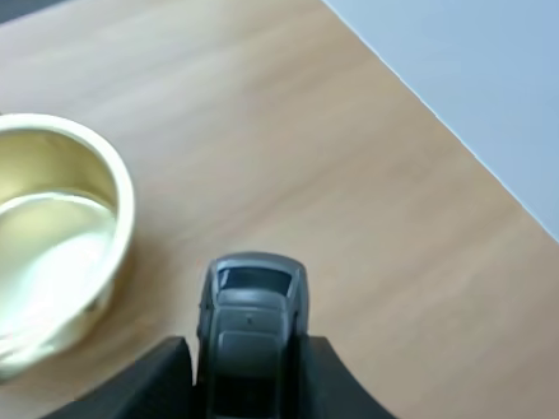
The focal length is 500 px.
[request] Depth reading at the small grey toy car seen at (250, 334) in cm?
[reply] 11.2 cm
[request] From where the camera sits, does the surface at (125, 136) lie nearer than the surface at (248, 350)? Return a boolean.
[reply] false
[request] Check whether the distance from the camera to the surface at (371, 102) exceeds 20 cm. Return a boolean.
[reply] true
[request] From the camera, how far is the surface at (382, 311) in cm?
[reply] 34.1 cm
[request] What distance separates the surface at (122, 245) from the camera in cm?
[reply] 29.2 cm
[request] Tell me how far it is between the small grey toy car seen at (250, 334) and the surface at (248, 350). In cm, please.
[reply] 0.4 cm
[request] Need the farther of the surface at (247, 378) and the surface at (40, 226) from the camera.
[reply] the surface at (40, 226)
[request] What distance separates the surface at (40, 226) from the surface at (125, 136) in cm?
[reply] 10.2 cm
